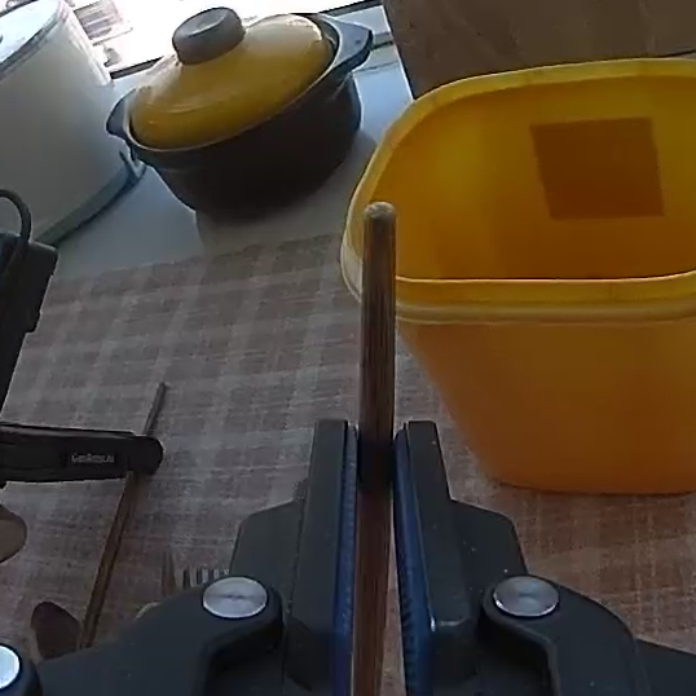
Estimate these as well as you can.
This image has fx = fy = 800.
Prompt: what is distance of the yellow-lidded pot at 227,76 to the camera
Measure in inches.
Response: 19.6

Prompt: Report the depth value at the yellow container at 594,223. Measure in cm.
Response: 33.2

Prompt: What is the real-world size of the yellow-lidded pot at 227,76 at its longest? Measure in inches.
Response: 5.6

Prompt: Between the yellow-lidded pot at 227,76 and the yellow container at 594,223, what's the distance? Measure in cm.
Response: 26.7

